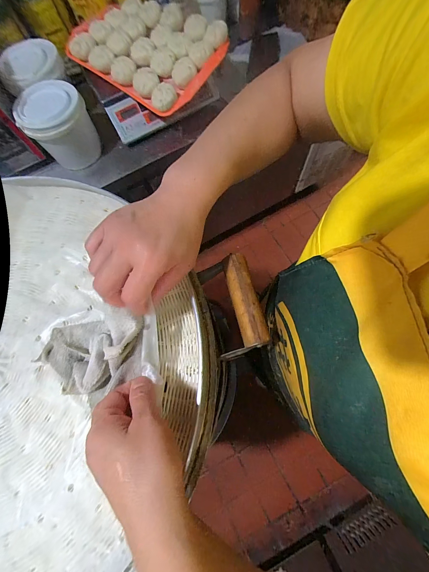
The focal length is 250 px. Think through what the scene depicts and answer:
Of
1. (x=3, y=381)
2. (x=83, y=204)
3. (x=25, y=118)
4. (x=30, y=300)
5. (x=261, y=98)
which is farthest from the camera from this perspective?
(x=25, y=118)

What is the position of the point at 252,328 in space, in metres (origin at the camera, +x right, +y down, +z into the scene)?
(0.041, 0.045, 0.269)

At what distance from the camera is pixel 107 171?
29.40 inches

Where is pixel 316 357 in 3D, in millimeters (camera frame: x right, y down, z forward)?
(96, 67, 236)

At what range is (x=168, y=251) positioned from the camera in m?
0.220

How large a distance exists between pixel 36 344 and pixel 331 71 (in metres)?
0.407

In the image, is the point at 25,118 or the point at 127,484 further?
the point at 25,118

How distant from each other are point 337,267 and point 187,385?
0.627 ft

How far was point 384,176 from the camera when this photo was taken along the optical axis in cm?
17.3

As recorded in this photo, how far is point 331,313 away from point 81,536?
12.18 inches

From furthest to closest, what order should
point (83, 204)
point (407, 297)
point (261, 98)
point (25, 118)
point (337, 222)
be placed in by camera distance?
point (25, 118) → point (83, 204) → point (261, 98) → point (337, 222) → point (407, 297)

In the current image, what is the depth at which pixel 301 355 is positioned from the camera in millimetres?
250

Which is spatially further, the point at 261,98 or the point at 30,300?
the point at 30,300

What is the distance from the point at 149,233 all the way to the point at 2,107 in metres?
0.703

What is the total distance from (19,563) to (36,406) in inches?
5.21

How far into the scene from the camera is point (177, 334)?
11.60 inches

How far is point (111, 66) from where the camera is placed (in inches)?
25.86

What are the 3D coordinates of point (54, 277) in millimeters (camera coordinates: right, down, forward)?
(-208, -11, 328)

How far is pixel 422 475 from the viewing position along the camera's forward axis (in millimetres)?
155

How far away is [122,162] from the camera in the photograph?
750mm

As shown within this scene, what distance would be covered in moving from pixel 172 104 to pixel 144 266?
2.026 ft

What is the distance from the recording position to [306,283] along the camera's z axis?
0.241 metres

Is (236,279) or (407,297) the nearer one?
(407,297)
